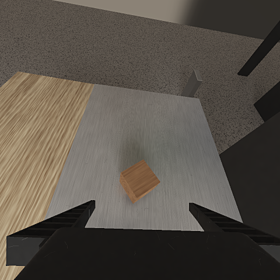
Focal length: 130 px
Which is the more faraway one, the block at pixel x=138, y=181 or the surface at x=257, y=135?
The surface at x=257, y=135.
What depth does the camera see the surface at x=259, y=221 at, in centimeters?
Around 54.3 centimeters.
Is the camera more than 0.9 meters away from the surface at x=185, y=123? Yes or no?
No.
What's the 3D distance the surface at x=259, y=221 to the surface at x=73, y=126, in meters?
Around 0.741 meters.
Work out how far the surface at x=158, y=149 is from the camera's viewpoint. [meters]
Around 0.350 meters.
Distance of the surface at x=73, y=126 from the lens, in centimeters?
Around 34.2 centimeters.
